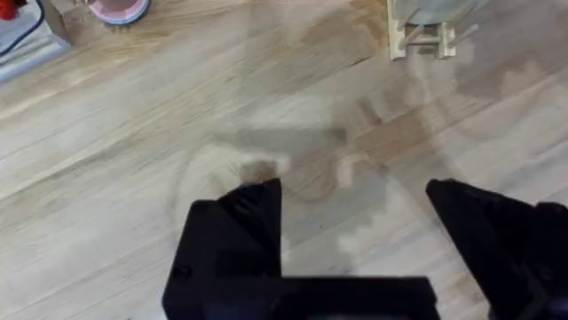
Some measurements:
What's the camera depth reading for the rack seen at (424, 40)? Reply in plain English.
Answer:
Maybe 43.5 cm.
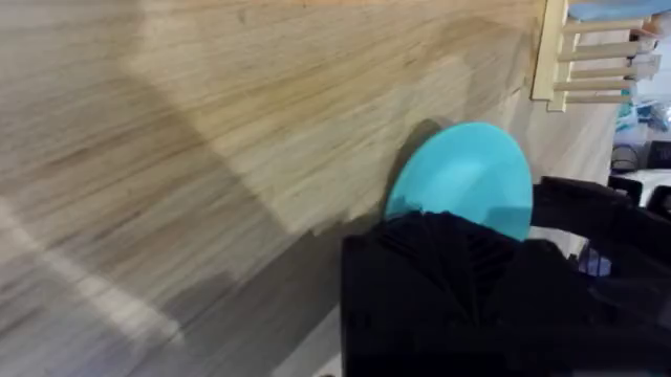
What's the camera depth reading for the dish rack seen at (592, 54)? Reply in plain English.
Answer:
Maybe 33.7 cm.
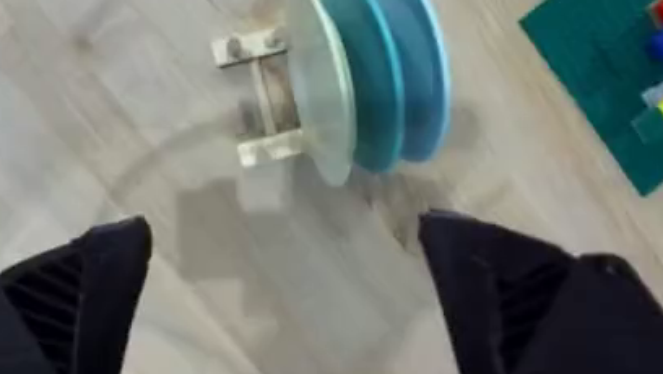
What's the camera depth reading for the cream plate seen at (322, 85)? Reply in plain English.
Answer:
Maybe 32.0 cm.
